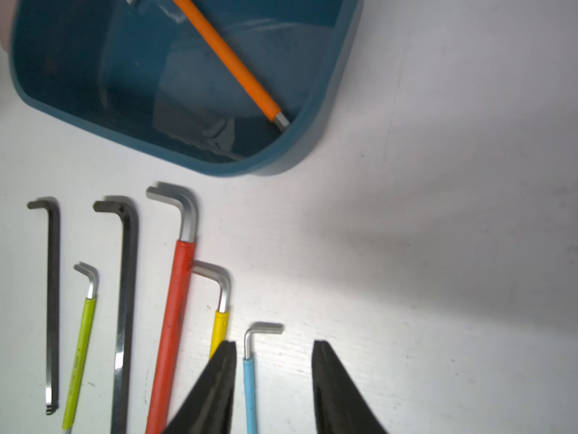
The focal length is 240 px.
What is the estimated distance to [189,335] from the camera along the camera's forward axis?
191 mm

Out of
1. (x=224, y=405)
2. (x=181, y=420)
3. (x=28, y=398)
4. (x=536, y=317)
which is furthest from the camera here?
(x=28, y=398)

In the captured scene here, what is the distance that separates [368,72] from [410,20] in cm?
3.6

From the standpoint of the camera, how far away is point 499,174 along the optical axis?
14.6cm

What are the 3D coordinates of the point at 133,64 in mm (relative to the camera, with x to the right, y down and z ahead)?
(-142, -130, 209)

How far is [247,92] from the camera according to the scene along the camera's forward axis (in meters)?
0.18

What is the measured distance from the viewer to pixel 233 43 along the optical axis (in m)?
0.18

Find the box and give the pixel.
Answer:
(327, 93)

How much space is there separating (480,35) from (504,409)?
0.637 ft

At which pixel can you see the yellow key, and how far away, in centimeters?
(219, 328), 17.6 centimeters

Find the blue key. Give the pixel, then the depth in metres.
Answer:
(250, 379), 0.173 metres

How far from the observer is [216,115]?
186mm

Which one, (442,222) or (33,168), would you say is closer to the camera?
(442,222)

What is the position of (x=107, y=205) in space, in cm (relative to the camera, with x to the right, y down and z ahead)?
(-16.5, -0.9, 20.6)

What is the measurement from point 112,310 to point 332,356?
8.82 inches

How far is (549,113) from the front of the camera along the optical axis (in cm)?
14.2

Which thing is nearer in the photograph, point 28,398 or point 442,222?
point 442,222

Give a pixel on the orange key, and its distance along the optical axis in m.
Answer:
[233, 63], 0.171 m

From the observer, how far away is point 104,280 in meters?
0.21

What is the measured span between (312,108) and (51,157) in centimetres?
30.1

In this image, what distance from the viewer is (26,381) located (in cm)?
23.9
